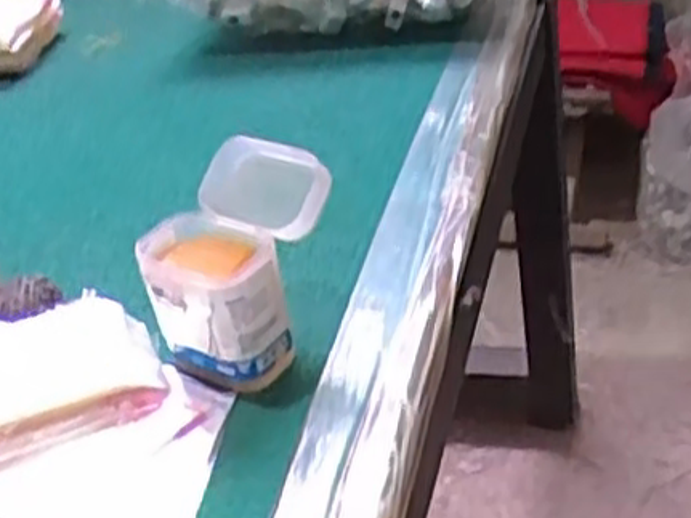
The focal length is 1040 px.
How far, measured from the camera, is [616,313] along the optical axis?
148.9cm

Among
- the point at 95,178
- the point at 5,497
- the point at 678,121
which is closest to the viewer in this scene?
the point at 5,497

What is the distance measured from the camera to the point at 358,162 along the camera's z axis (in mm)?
697

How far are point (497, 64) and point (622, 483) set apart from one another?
593 millimetres

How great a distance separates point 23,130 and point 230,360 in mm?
408

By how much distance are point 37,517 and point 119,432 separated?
0.050 m

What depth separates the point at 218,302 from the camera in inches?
18.83

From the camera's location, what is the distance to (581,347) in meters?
1.387

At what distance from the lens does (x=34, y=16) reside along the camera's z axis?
0.907m

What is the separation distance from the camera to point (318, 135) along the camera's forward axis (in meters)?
0.725

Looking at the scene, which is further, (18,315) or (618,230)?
(618,230)

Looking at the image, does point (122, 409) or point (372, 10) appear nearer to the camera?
point (122, 409)

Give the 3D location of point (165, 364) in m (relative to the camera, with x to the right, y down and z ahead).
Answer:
(-0.088, 0.052, 0.518)

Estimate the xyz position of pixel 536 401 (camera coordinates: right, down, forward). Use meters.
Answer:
(0.233, 0.174, 1.261)

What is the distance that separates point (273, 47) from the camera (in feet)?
2.844

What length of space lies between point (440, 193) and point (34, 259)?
0.825 ft

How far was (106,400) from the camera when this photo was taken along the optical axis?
49.4 cm

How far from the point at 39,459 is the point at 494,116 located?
0.369m

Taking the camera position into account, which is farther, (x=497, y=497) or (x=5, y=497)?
(x=497, y=497)

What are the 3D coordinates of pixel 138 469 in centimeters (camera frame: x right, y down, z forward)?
(-9.6, 9.7, 49.1)

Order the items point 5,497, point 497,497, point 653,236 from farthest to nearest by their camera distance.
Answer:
point 653,236 → point 497,497 → point 5,497

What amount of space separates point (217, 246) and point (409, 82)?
33.1 centimetres

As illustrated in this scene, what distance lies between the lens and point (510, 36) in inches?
33.89
